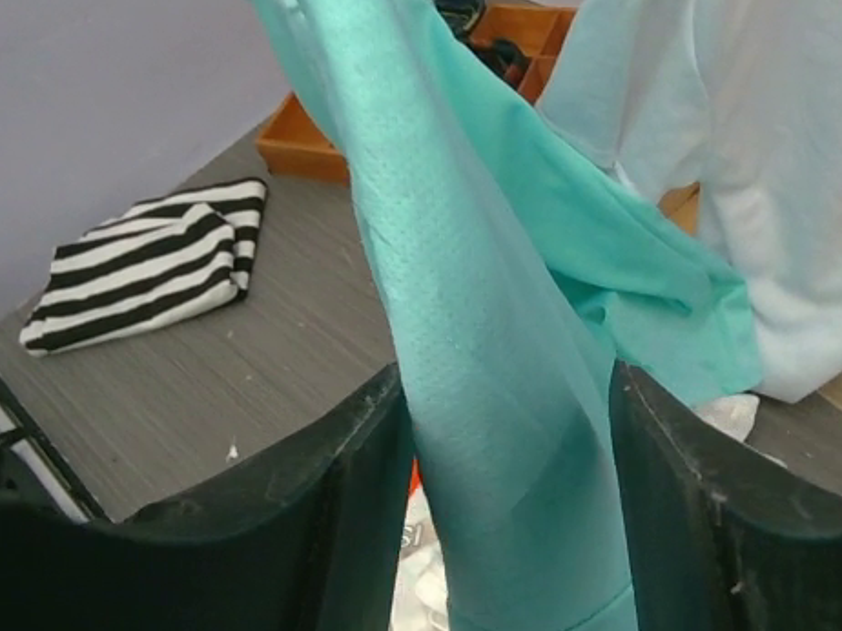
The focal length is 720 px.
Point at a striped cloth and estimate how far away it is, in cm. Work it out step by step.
Position in the image: (170, 261)
Opposite edges: (42, 294), (257, 237)
Size in pixels = √((257 − 42)² + (294 − 237)²) = 222 px
Actual size ≈ 21.6 cm
Distance = focal length × actual size / size in pixels = 720 × 21.6 / 222 = 70.1 cm
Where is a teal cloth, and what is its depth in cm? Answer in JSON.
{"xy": [489, 221], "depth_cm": 12.9}
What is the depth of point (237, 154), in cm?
80.5
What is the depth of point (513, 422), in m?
0.130
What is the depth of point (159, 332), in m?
0.673
